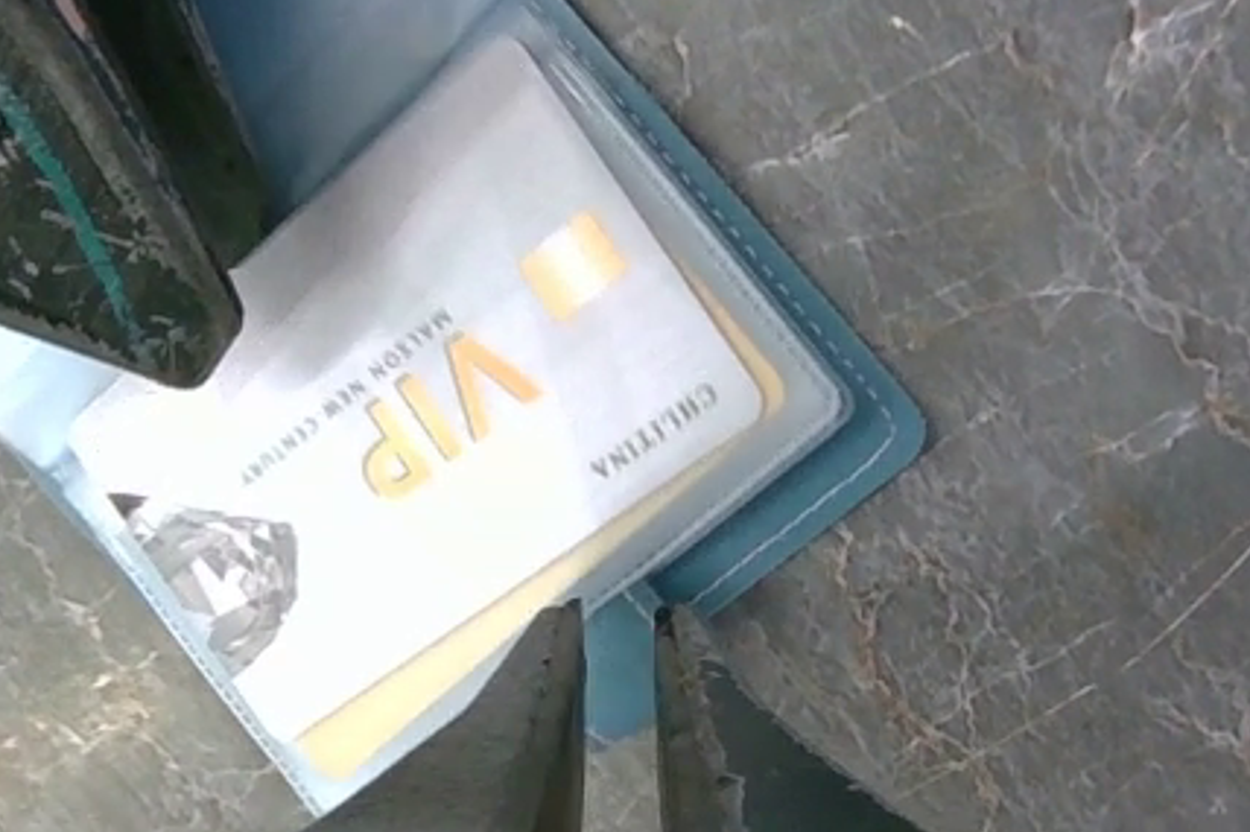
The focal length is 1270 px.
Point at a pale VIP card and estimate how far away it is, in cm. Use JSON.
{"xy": [495, 380], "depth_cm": 15.4}
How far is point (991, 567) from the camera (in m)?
0.164
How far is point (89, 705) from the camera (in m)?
0.200
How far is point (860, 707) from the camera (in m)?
0.173
